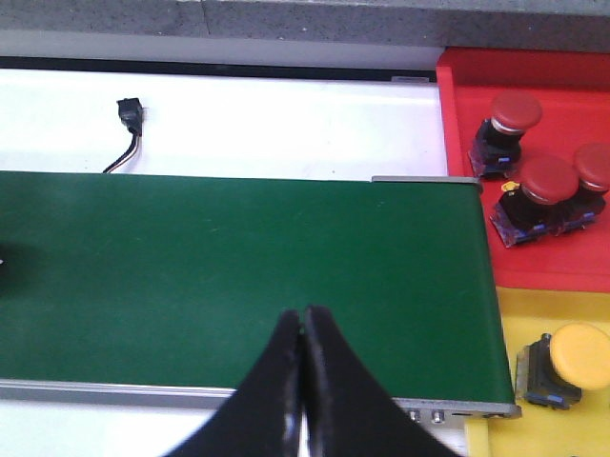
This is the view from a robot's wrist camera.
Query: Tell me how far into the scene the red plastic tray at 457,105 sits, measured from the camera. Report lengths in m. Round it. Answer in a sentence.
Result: In this image, the depth of the red plastic tray at 457,105 is roughly 0.46m.
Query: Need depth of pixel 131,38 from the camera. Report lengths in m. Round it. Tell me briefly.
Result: The estimated depth of pixel 131,38 from the camera is 0.47m.
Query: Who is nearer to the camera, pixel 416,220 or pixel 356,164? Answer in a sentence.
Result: Weighing pixel 416,220 against pixel 356,164 for camera distance, the nearer is pixel 416,220.
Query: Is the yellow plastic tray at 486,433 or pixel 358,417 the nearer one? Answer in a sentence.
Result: Looking at the yellow plastic tray at 486,433 and pixel 358,417, what sits nearer the lens is pixel 358,417.
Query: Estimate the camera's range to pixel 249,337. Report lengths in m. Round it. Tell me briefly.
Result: The depth of pixel 249,337 is 0.28m.
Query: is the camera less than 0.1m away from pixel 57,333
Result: no
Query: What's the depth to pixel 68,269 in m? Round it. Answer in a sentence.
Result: From the look of it, pixel 68,269 is 0.31m from the camera.
